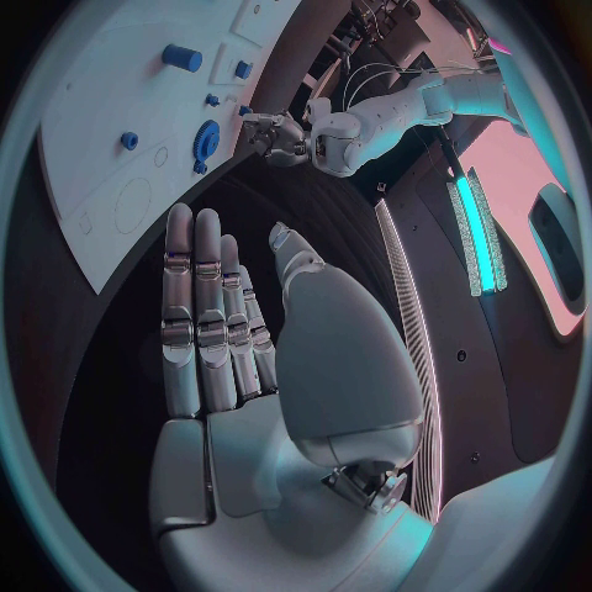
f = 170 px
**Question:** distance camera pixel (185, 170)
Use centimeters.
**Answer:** 22.2 centimeters or so.

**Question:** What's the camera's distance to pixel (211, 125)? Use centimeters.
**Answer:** 19.7 centimeters or so.

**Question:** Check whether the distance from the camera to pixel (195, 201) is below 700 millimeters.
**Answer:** yes

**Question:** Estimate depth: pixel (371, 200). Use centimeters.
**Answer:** 275.3 centimeters, roughly.

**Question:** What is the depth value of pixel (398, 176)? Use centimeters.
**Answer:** Its depth is about 230.6 centimeters.

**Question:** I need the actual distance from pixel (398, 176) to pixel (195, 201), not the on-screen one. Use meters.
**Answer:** About 3.297 meters, straight-line.

